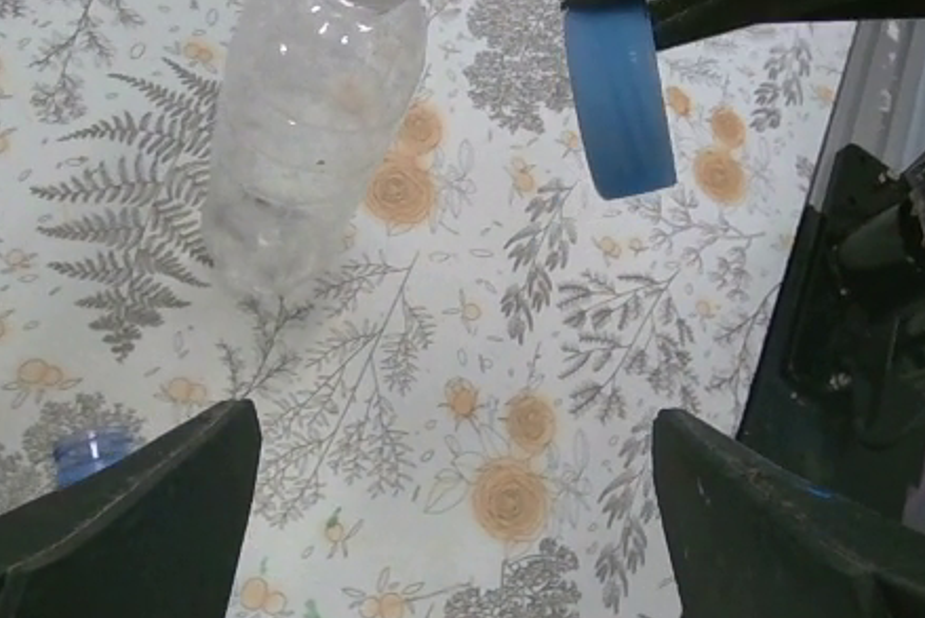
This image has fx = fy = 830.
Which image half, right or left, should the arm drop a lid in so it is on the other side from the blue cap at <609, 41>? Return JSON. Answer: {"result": "left"}
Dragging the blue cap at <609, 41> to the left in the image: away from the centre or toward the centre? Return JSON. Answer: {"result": "toward the centre"}
